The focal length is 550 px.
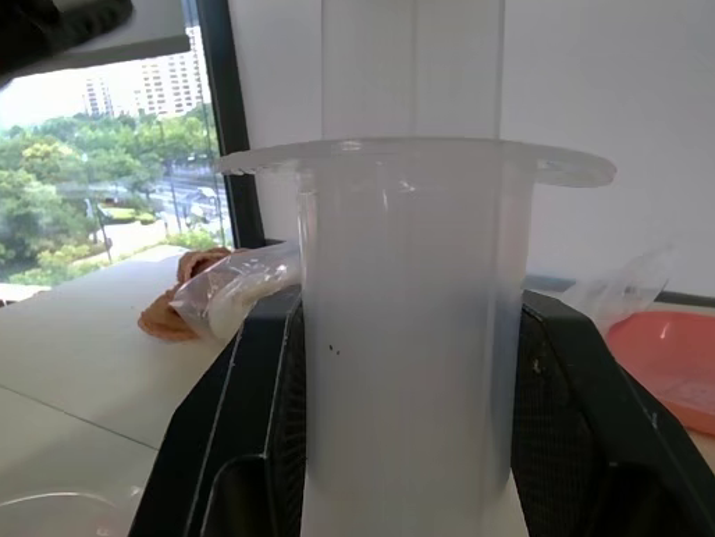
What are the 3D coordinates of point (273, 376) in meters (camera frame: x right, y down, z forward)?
(-0.011, 0.014, 0.070)

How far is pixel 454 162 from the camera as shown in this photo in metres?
0.076

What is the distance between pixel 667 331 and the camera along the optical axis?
478 mm

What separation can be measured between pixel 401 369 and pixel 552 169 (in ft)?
0.117

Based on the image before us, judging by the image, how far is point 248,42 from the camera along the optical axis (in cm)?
85.5

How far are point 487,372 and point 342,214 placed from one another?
0.102ft

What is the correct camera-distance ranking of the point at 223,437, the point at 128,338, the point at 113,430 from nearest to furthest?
the point at 223,437 → the point at 113,430 → the point at 128,338

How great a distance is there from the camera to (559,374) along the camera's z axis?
7.0 cm

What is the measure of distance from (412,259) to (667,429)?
0.120ft

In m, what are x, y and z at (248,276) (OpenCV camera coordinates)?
(-0.108, 0.008, 0.537)

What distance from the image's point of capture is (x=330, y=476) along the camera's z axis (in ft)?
0.283

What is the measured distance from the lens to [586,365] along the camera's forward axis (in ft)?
0.232

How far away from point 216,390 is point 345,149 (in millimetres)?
36

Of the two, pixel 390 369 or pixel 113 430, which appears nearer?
pixel 390 369

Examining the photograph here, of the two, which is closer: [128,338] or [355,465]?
[355,465]

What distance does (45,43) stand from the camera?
0.363ft

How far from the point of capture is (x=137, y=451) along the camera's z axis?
1.260 ft

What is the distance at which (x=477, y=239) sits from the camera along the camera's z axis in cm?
7.9

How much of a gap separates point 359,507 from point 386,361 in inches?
0.98

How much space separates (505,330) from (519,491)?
0.024 metres

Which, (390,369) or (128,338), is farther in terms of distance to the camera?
(128,338)

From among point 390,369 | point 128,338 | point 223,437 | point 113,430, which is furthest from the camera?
point 128,338

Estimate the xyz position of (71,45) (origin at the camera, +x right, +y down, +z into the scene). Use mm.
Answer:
(-61, -48, 114)
